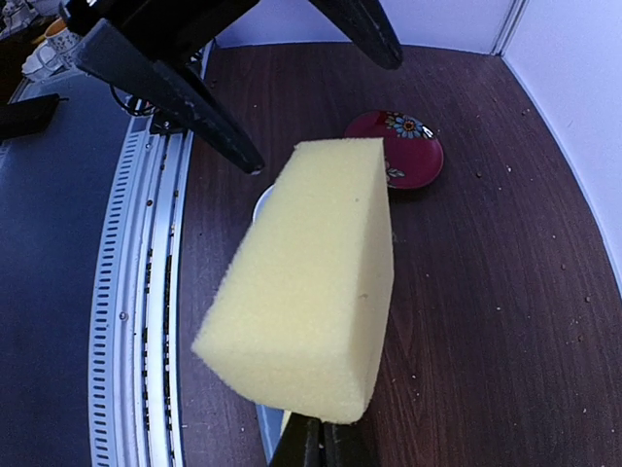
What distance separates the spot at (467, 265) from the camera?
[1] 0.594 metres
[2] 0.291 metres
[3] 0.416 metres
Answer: [3] 0.416 metres
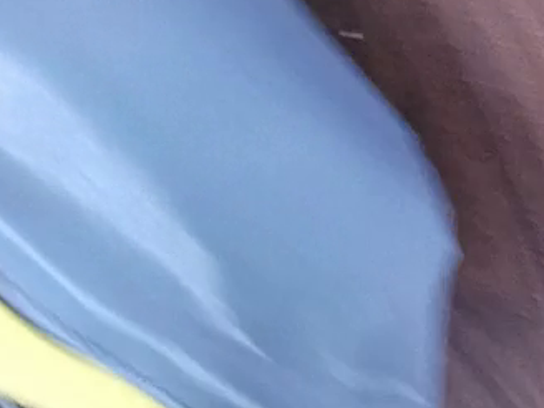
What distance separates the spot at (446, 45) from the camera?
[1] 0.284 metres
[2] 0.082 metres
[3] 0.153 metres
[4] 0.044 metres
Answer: [3] 0.153 metres
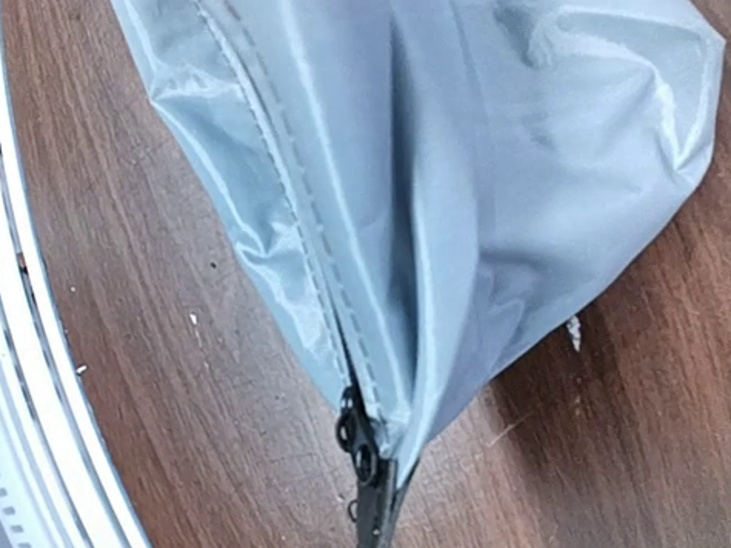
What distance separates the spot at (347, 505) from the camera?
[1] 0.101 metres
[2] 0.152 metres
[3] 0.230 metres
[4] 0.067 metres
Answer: [2] 0.152 metres
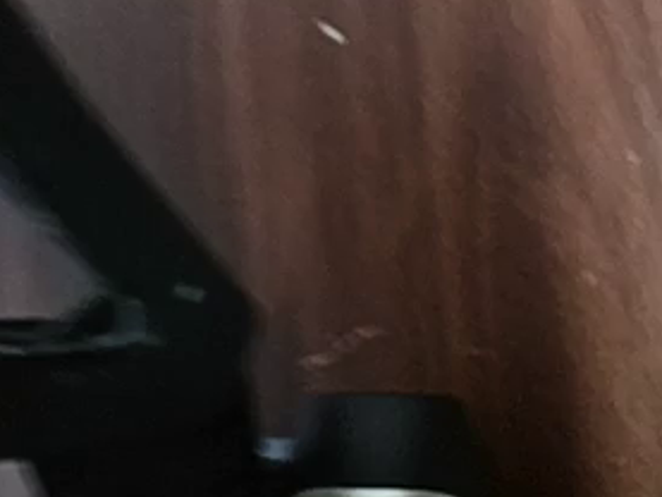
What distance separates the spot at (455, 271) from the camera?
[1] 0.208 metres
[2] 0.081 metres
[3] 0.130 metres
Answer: [3] 0.130 metres
